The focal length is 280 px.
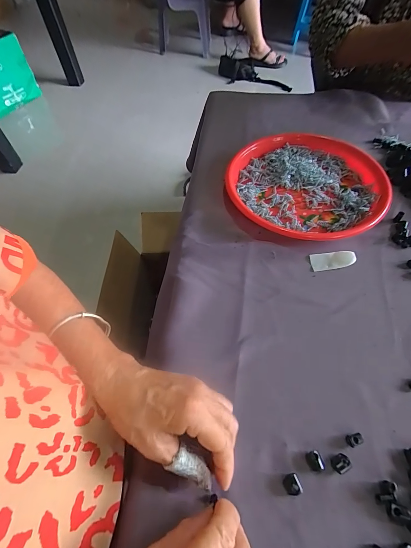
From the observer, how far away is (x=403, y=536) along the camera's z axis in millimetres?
225

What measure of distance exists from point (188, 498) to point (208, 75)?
198.5 cm

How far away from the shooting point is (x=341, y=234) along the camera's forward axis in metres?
0.365

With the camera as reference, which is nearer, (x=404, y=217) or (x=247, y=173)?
(x=404, y=217)

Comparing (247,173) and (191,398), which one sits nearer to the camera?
(191,398)

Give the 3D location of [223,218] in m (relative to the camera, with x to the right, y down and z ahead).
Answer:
(0.028, -0.084, 0.421)

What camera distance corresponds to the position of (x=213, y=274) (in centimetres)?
37.0

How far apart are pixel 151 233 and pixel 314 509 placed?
696mm

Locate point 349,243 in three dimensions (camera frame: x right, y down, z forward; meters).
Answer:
(0.197, -0.041, 0.381)

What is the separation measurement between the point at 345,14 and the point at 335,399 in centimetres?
62.8

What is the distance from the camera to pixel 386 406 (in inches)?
10.98

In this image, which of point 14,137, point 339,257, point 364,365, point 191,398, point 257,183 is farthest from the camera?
point 14,137

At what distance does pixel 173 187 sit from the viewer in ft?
4.096

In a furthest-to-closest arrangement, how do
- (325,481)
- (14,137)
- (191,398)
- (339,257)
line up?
1. (14,137)
2. (339,257)
3. (325,481)
4. (191,398)

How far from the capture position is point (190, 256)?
1.272ft

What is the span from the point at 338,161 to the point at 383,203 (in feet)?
0.384

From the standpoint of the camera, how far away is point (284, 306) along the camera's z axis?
342mm

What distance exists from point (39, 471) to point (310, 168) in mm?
489

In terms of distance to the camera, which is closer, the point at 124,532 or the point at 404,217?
the point at 124,532

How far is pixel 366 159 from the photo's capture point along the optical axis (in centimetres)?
43.7

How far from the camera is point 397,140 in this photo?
1.614ft

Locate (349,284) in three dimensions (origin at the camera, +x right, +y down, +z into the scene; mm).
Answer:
(182, 13, 353)

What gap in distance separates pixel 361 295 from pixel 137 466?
0.306 m
